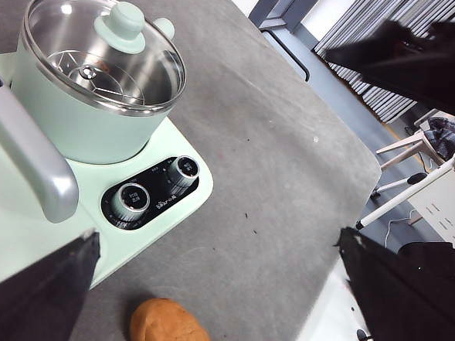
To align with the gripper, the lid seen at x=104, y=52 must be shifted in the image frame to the right.
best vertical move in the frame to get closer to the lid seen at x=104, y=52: up
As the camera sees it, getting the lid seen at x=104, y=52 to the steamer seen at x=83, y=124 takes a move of 9 mm to the left, 73 mm down and 30 mm back.
